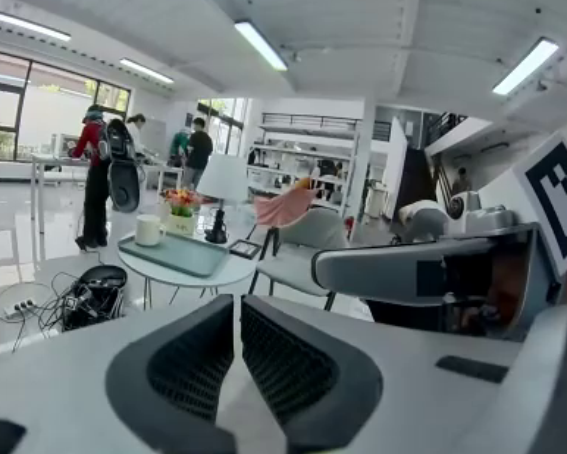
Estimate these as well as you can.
Is the round table seen at column 184, row 281 more distant from the camera than 0.35 meters? (yes/no) Answer: yes
In this image, which is closer: the white cup seen at column 149, row 229 or the surface at column 354, row 169? Answer: white cup seen at column 149, row 229
For the surface at column 237, row 190 and the surface at column 253, row 49, whose distance to the camera is larger? Answer: surface at column 253, row 49
is the surface at column 351, row 83 behind the surface at column 279, row 90 depth-wise
(yes/no) Answer: no
Where along the depth axis is the surface at column 77, row 297, counting from the camera in m? Just the number. Answer: 0.88
From the camera, how far is the surface at column 129, row 25 in m? Just the number. Answer: 1.91
How much distance lies between the round table seen at column 184, row 281 and the surface at column 129, row 25, point to point in m? Just the number. Answer: 3.84
